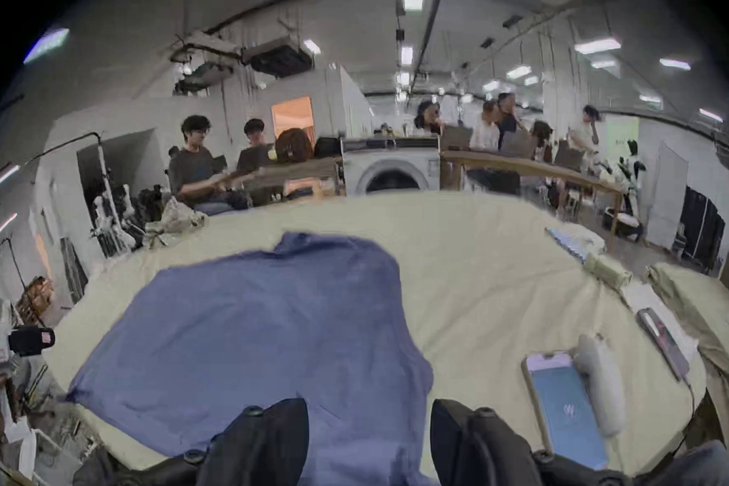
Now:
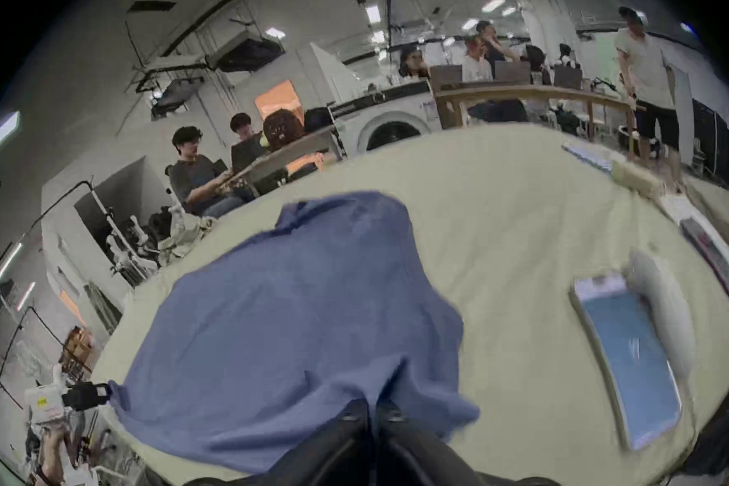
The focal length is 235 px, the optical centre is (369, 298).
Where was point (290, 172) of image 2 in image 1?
[287, 190]
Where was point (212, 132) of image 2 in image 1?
[223, 126]
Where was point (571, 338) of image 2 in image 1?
[518, 399]
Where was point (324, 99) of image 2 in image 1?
[336, 125]
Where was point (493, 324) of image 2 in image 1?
[457, 380]
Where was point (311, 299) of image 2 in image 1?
[304, 330]
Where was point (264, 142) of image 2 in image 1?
[272, 156]
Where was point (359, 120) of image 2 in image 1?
[366, 159]
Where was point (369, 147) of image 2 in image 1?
[369, 188]
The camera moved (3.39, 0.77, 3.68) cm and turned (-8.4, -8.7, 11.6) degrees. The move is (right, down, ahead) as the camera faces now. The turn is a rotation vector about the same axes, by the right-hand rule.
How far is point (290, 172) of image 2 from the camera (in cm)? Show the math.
In image 1: (287, 190)
Lens distortion: too large to triangulate
Estimated depth ≈ 196.2 cm
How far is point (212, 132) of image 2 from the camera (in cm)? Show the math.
In image 1: (223, 126)
Lens distortion: too large to triangulate
Estimated depth ≈ 403.9 cm
